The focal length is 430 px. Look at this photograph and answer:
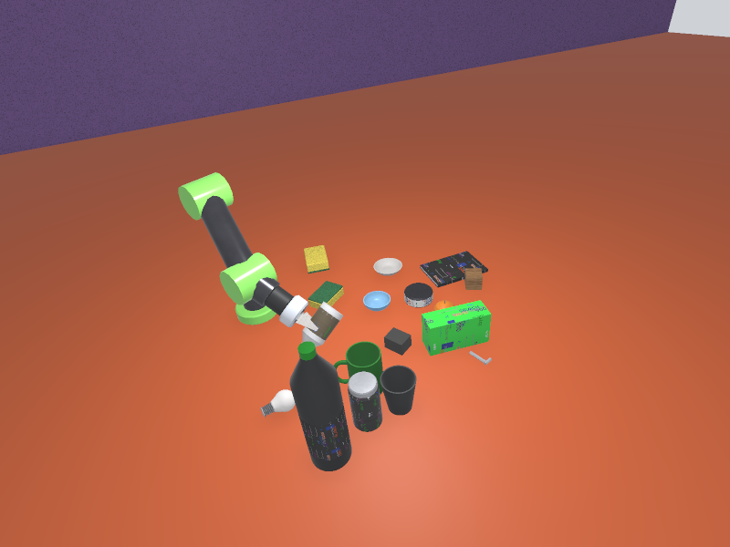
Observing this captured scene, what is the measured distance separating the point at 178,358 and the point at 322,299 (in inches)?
16.99

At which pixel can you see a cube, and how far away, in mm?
(474, 279), 1293 mm

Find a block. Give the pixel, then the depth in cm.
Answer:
(398,341), 111.2 cm

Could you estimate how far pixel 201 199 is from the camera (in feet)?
3.67

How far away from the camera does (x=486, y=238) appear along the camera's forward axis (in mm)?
1549

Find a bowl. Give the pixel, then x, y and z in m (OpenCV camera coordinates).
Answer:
(377, 300), at (0.037, 0.082, 1.310)

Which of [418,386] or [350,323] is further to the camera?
[350,323]

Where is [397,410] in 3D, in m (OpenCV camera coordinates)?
(0.072, 0.306, 0.961)

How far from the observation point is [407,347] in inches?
44.62

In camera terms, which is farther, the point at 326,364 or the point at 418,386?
the point at 418,386

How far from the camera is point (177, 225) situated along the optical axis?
6.118ft

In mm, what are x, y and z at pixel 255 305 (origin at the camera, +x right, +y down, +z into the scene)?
(-323, 95, 1267)

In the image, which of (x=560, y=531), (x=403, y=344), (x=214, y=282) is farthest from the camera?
(x=214, y=282)

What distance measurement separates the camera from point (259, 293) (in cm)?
106.3

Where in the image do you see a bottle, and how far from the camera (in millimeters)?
(320, 409), 767 millimeters

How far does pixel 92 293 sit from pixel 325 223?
0.87 meters

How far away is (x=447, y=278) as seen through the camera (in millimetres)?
1358

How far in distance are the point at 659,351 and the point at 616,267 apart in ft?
1.18

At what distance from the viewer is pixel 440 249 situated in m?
1.52

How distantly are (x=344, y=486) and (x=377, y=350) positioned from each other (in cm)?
29.6

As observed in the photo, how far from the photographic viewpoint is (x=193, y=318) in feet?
4.36
